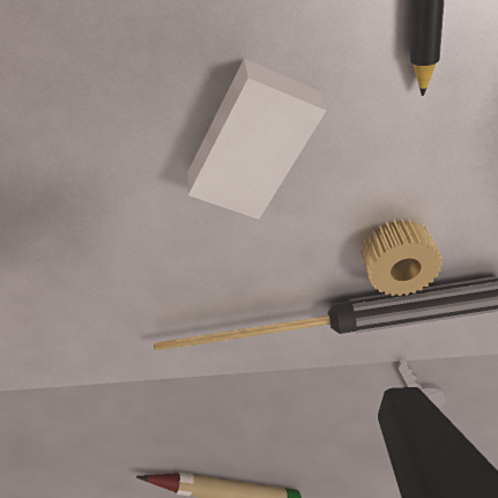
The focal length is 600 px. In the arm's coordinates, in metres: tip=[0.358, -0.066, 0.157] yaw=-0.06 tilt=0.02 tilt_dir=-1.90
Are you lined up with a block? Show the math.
Block: at (253, 140)
Where the gripper would land: (184, 149)
Error right in the image ≈ 0.021 m
Error up in the image ≈ 0.011 m
Image right, in the arm's axes = (cos(yaw), sin(yaw)) = (cos(-0.06), sin(-0.06)) = (0.998, -0.060)
Image up, in the arm's axes = (-sin(yaw), cos(yaw)) = (0.060, 0.998)
Move = error right × image right + error up × image up = 0.021 × (0.998, -0.060) + 0.011 × (0.060, 0.998) = (0.022, 0.010) m
Goal = tip + move = (0.358, -0.066) + (0.022, 0.010) = (0.380, -0.056) m
Length of the move = √(0.022² + 0.010²) = 0.024 m
Lined up (within 0.02 m)? 0.024 ≥ 0.02, so no
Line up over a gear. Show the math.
Gear: at (395, 249)
Where the gripper would land: (184, 149)
Error right in the image ≈ 0.077 m
Error up in the image ≈ -0.035 m
Image right, in the arm's axes = (cos(yaw), sin(yaw)) = (cos(-0.06), sin(-0.06)) = (0.998, -0.060)
Image up, in the arm's axes = (-sin(yaw), cos(yaw)) = (0.060, 0.998)
Move = error right × image right + error up × image up = 0.077 × (0.998, -0.060) + (-0.035) × (0.060, 0.998) = (0.075, -0.040) m
Goal = tip + move = (0.358, -0.066) + (0.075, -0.040) = (0.433, -0.106) m
Length of the move = √(0.075² + (-0.040)²) = 0.085 m
Lined up before the move (within 0.02 m)? 0.085 ≥ 0.02, so no
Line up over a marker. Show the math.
Marker: at (227, 490)
Where the gripper would land: (184, 149)
Error right in the image ≈ 0.020 m
Error up in the image ≈ -0.216 m
Image right, in the arm's axes = (cos(yaw), sin(yaw)) = (cos(-0.06), sin(-0.06)) = (0.998, -0.060)
Image up, in the arm's axes = (-sin(yaw), cos(yaw)) = (0.060, 0.998)
Move = error right × image right + error up × image up = 0.020 × (0.998, -0.060) + (-0.216) × (0.060, 0.998) = (0.007, -0.217) m
Goal = tip + move = (0.358, -0.066) + (0.007, -0.217) = (0.365, -0.283) m
Length of the move = √(0.007² + (-0.217)²) = 0.217 m
Lined up before the move (within 0.02 m)? 0.217 ≥ 0.02, so no
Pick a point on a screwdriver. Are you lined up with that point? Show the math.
Screwdriver: at (386, 311)
Where the gripper would land: (184, 149)
Error right in the image ≈ 0.081 m
Error up in the image ≈ -0.071 m
Image right, in the arm's axes = (cos(yaw), sin(yaw)) = (cos(-0.06), sin(-0.06)) = (0.998, -0.060)
Image up, in the arm's axes = (-sin(yaw), cos(yaw)) = (0.060, 0.998)
Move = error right × image right + error up × image up = 0.081 × (0.998, -0.060) + (-0.071) × (0.060, 0.998) = (0.077, -0.076) m
Goal = tip + move = (0.358, -0.066) + (0.077, -0.076) = (0.435, -0.142) m
Length of the move = √(0.077² + (-0.076)²) = 0.108 m
Lined up (within 0.02 m)? 0.108 ≥ 0.02, so no
